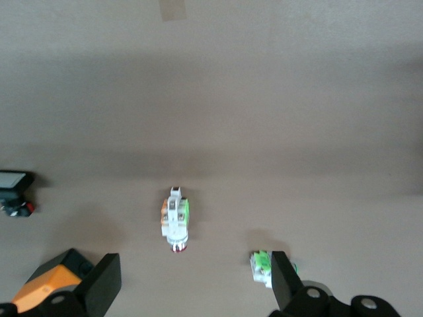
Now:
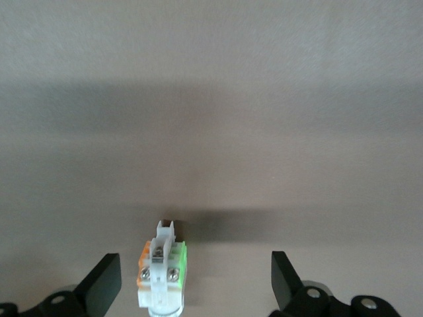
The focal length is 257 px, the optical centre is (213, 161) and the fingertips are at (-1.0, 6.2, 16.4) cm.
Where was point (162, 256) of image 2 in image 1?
[175, 206]
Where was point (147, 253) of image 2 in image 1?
[165, 205]
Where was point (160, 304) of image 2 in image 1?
[174, 234]
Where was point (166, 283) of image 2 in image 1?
[177, 222]
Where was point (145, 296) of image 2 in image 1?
[166, 229]
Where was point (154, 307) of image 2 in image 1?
[171, 235]
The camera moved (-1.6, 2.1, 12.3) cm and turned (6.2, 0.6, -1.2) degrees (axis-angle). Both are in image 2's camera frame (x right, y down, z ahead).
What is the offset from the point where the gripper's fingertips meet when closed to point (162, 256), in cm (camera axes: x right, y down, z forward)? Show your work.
Same point in image 1: (175, 206)
Lens distortion: small
Corrected for the turn = (175, 206) rotated by (-6.2, -0.6, 1.2) degrees = (170, 235)
Parallax in y = 235 - 256 = -21 px
Pixels from centre = 235 - 161 = 74 px
Depth = (focal length * move down - pixels from centre * move ahead) / parallax = (257 * 2.1 - 74 * 12.3) / (-21) = (539.7 - 910.2) / (-21) = -370.5 / (-21) = 17.6 cm
Right of the camera = (x - centre x) * depth / focal length = (162 - 213) * 17.6 / 257 = -3.5 cm
Down from the camera = (y - centre y) * depth / focal length = (256 - 161) * 17.6 / 257 = 6.5 cm
From the fingertips = (right, down, depth) - fingertips = (-3.5, 6.5, 17.6) - (-1.0, 6.2, 16.4) = (-2.5, 0.3, 1.2) cm
Is that point where the fingertips would close? maybe
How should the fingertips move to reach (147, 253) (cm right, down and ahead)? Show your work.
Same point in image 1: (165, 205)
Lens distortion: small
Corrected for the turn = (165, 205) rotated by (-6.2, -0.6, 1.2) degrees = (160, 233)
Parallax in y = 233 - 253 = -20 px
Pixels from centre = 233 - 161 = 72 px
Depth = (focal length * move down - pixels from centre * move ahead) / parallax = (257 * 2.1 - 72 * 12.3) / (-20) = (539.7 - 885.6) / (-20) = -345.9 / (-20) = 17.3 cm
Right of the camera = (x - centre x) * depth / focal length = (147 - 213) * 17.3 / 257 = -4.4 cm
Down from the camera = (y - centre y) * depth / focal length = (253 - 161) * 17.3 / 257 = 6.2 cm
From the fingertips = (right, down, depth) - fingertips = (-4.4, 6.2, 17.3) - (-1.0, 6.2, 16.4) = (-3.4, 0.0, 0.9) cm
Is that point where the fingertips would close? maybe
